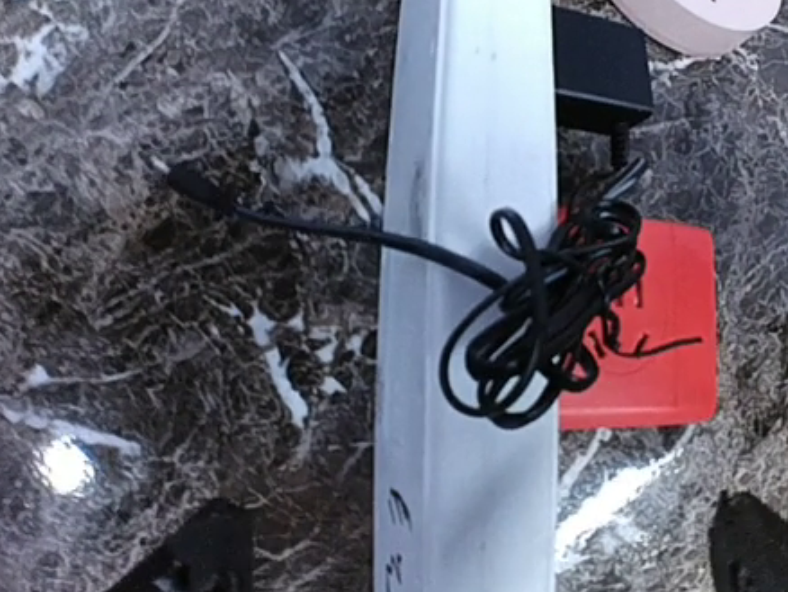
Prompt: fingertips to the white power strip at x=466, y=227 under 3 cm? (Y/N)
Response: N

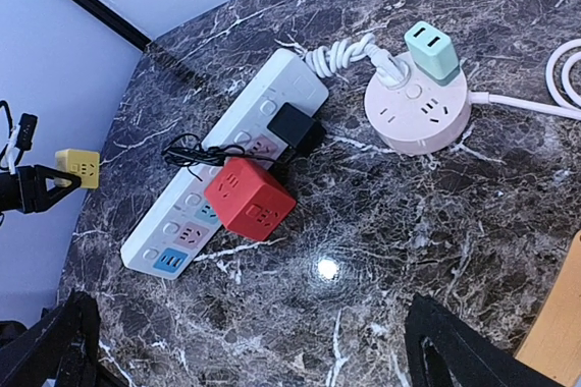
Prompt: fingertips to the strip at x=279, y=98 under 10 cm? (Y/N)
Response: N

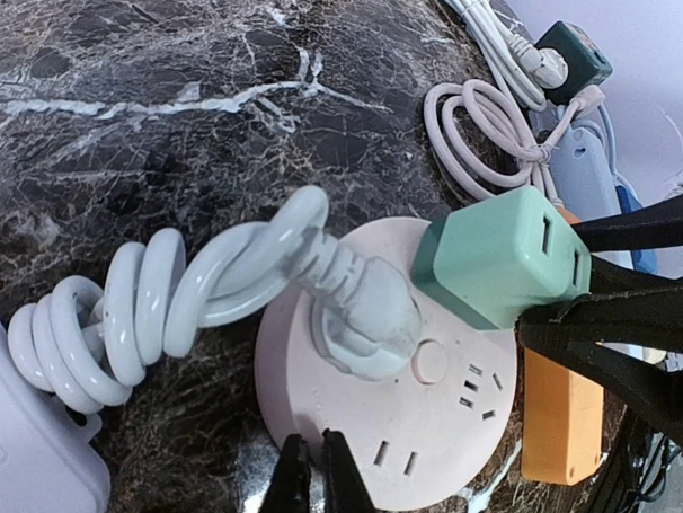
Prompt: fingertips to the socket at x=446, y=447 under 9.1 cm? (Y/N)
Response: Y

